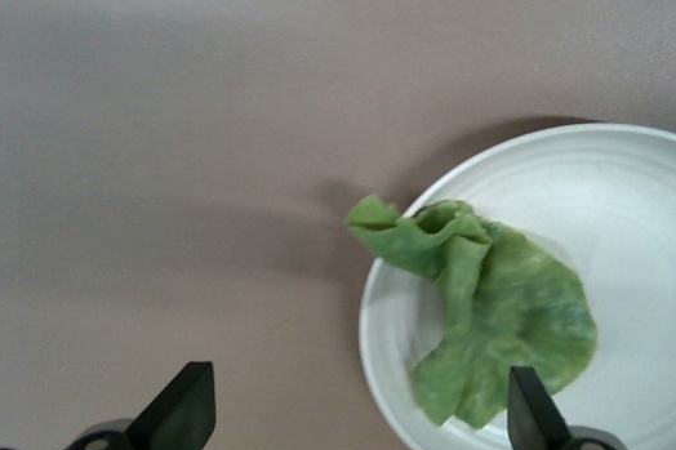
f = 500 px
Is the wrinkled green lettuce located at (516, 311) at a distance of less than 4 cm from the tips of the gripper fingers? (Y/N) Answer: N
